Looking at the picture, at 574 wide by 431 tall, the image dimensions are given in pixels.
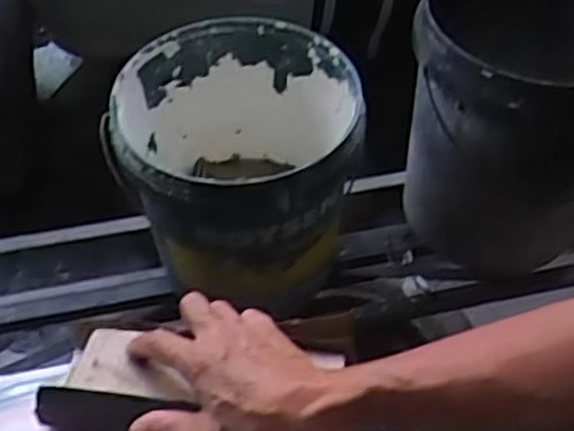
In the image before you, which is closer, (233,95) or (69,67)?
(233,95)

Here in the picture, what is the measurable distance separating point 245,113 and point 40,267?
32.80 inches

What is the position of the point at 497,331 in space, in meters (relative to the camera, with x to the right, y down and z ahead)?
(0.130, 0.071, 0.452)

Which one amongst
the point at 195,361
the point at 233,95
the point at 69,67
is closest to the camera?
the point at 195,361

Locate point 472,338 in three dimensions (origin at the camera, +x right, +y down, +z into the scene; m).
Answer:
(0.116, 0.077, 0.455)

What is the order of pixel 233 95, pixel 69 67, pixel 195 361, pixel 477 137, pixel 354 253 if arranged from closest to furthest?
pixel 195 361 → pixel 477 137 → pixel 233 95 → pixel 354 253 → pixel 69 67

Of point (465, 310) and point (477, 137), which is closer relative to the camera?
point (477, 137)

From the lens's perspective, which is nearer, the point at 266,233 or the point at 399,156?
the point at 266,233

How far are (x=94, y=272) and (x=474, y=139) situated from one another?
39.93 inches

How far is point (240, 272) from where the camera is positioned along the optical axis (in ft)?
2.902

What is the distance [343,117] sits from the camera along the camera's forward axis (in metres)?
0.904

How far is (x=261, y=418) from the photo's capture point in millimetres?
465

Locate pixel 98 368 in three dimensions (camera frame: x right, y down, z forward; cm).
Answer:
(-14.3, 11.6, 55.0)

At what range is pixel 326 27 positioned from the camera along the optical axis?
1319 millimetres

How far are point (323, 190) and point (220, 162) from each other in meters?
0.304

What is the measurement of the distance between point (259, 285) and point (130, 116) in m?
0.272

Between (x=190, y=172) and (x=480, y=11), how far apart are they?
458mm

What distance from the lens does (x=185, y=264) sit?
87.8 centimetres

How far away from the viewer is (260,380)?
1.578 ft

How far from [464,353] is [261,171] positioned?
26.65 inches

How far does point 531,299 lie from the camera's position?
3.470ft

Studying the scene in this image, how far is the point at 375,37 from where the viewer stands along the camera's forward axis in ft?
4.442

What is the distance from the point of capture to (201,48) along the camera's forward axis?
3.036 feet
